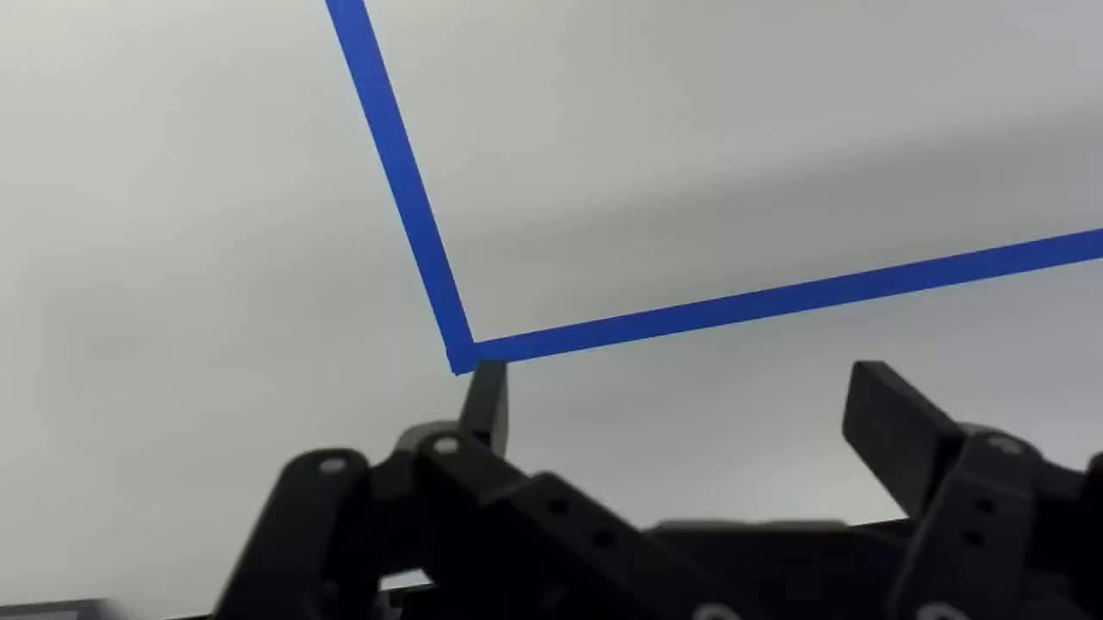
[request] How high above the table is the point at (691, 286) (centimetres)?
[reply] 0 centimeters
